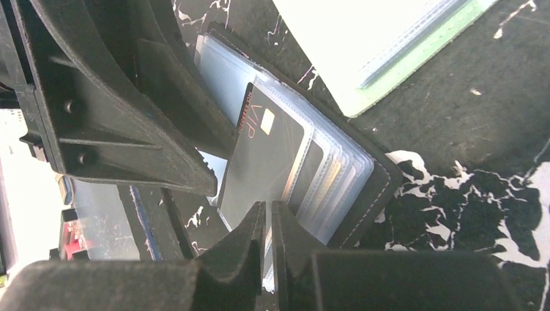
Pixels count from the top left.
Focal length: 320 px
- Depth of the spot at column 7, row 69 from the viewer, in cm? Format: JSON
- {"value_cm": 14.9}
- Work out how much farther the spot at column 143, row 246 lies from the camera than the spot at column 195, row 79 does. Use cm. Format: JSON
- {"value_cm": 19.3}
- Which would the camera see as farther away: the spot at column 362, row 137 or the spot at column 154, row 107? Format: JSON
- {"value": "spot at column 154, row 107"}
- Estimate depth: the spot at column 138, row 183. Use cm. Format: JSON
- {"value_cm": 16.9}
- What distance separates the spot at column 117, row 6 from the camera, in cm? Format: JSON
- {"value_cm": 16.0}
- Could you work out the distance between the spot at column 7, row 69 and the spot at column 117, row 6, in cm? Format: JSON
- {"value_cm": 5.9}
